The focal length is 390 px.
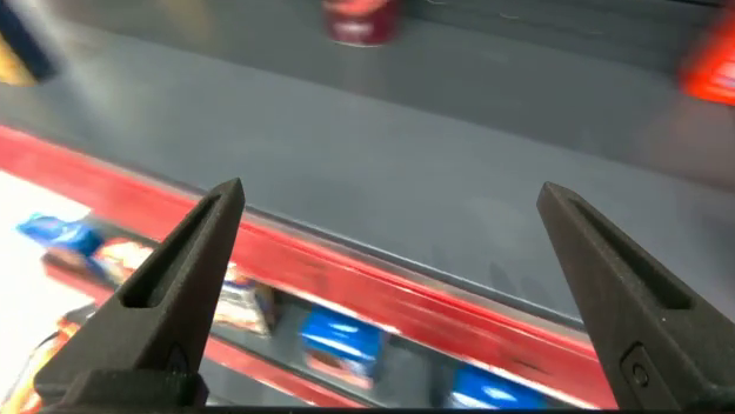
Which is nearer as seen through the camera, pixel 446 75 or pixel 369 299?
pixel 369 299

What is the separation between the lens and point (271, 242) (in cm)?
27.2

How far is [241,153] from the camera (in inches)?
11.72

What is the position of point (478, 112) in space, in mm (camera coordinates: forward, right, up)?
(352, 101, 87)

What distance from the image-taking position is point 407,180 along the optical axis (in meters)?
0.297

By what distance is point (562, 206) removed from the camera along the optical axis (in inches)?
4.26

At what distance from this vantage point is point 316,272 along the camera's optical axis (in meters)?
0.276

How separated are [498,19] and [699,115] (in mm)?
219

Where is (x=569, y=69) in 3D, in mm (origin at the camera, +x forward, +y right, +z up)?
(409, 216, 147)

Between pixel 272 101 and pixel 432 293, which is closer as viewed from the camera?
pixel 432 293

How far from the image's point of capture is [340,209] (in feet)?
0.897

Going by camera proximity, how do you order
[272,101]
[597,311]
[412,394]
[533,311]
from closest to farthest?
[597,311]
[533,311]
[272,101]
[412,394]

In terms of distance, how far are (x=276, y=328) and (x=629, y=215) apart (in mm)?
499

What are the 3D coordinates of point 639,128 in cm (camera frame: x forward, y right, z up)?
(35.6, 25.4, 7.3)

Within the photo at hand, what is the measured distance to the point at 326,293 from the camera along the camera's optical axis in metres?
0.286

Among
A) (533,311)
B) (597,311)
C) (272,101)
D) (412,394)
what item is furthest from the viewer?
(412,394)

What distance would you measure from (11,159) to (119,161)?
0.375 ft

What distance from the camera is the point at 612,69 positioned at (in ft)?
1.335

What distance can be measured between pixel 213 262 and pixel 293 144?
0.734ft

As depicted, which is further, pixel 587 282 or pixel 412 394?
pixel 412 394

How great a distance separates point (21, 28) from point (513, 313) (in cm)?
44.0

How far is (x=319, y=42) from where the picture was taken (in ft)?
1.324

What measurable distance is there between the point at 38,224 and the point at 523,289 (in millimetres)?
742
